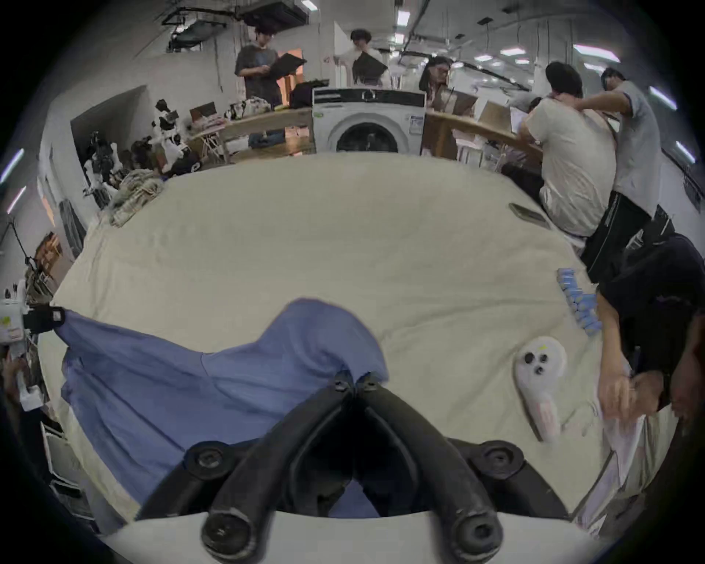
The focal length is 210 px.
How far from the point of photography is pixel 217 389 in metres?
0.151

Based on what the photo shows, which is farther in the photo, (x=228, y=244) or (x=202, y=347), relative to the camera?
(x=228, y=244)

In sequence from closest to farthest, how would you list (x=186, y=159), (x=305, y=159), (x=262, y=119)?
(x=305, y=159) → (x=262, y=119) → (x=186, y=159)

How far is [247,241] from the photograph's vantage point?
0.342 meters

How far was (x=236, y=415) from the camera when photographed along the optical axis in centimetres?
14.0

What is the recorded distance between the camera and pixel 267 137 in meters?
1.476

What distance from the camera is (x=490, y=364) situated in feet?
0.662

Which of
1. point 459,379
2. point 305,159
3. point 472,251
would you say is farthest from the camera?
point 305,159

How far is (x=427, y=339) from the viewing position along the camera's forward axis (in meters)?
0.227

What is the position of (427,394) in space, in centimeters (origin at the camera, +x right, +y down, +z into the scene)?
(7.7, 11.6, 18.7)

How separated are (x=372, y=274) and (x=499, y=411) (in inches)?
9.48

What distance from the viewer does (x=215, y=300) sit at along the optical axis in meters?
0.260

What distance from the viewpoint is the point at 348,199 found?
0.429 meters

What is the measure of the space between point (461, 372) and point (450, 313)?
0.078 m

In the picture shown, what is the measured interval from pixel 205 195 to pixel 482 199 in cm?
81.0

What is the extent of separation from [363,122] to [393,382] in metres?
1.166

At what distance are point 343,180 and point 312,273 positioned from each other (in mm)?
332

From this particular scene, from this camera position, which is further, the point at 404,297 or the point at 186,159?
the point at 186,159

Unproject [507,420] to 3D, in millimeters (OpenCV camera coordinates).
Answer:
(174, 155, 156)

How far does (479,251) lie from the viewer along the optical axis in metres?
0.328

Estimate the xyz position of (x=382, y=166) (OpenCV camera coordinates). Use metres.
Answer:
(0.094, -0.362, 0.582)

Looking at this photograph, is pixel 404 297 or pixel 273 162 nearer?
pixel 404 297

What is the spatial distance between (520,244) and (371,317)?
37.5cm
